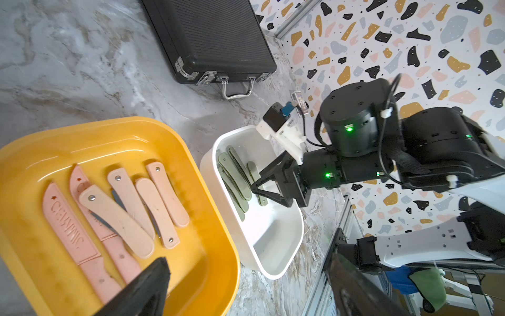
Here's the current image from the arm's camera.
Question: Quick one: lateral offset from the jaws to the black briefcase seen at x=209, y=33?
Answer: Left by 0.074 metres

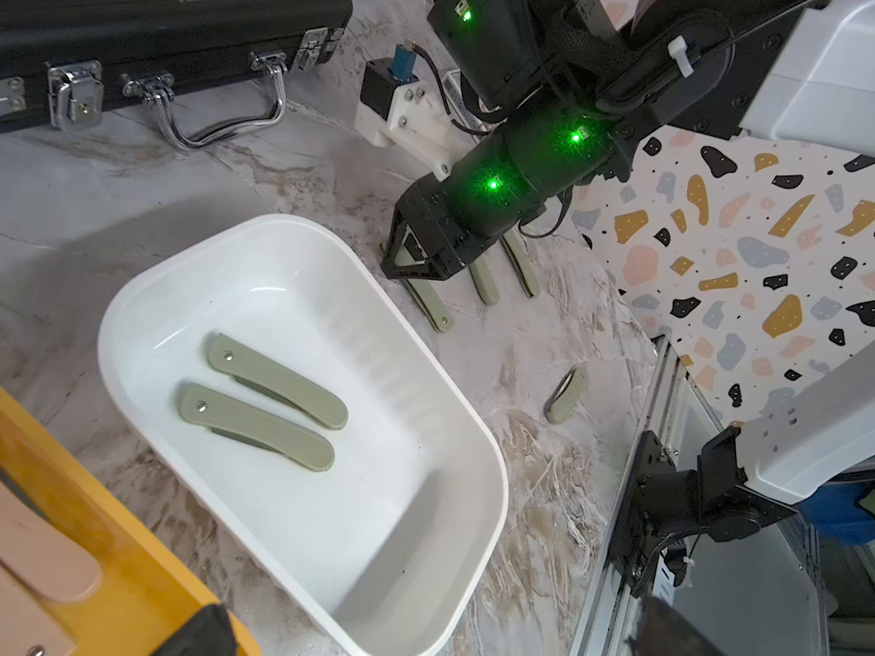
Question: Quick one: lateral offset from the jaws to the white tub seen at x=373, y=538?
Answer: Left by 0.042 metres

